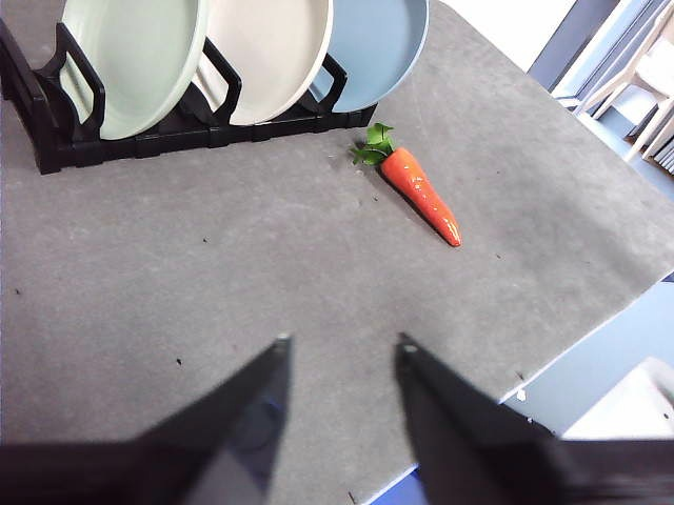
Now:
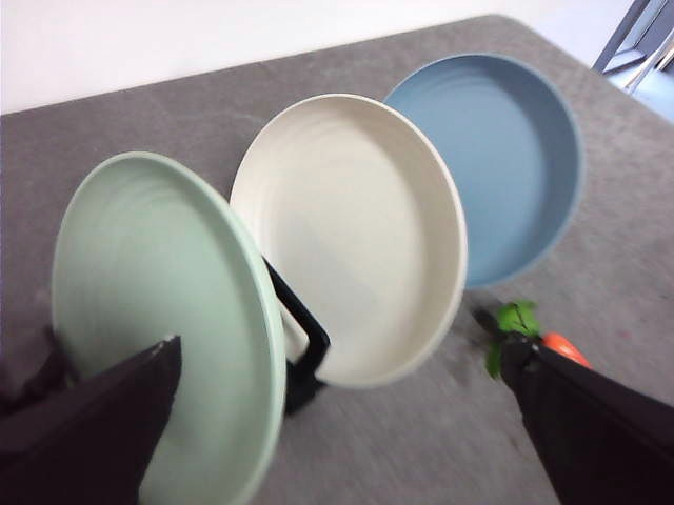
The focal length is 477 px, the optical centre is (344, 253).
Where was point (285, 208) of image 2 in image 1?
[228, 17]
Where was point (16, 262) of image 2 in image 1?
[25, 21]
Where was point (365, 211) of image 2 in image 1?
[281, 14]
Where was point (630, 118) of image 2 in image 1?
[516, 81]
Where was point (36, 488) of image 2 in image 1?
on the gripper
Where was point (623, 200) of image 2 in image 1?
[490, 120]
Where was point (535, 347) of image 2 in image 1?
on the gripper
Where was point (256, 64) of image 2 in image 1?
out of view
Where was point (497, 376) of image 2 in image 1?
[361, 172]
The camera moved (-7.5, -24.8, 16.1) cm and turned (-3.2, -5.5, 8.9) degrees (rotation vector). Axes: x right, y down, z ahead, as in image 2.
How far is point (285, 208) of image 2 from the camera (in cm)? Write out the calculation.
In image 1: (228, 17)
Lens distortion: small
Without the rotation = (228, 17) rotated by (3.2, 5.5, -8.9) degrees = (236, 6)
Shift in y = 6 - 208 = -202 px
Pixels from centre = 6 - 253 = -247 px
Depth = (focal length × move down - pixels from centre × move ahead) / shift = (477 × (-24.8) - (-247) × 16.1) / (-202) = (-11829.6 - (-3976.7)) / (-202) = -7852.9 / (-202) = 38.9 cm
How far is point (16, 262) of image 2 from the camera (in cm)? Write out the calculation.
In image 1: (25, 21)
Lens distortion: small
Without the rotation = (25, 21) rotated by (3.2, 5.5, -8.9) degrees = (48, 50)
Shift in y = 50 - 262 = -212 px
Pixels from centre = 50 - 253 = -203 px
Depth = (focal length × move down - pixels from centre × move ahead) / shift = (477 × (-24.8) - (-203) × 16.1) / (-212) = (-11829.6 - (-3268.3)) / (-212) = -8561.3 / (-212) = 40.4 cm
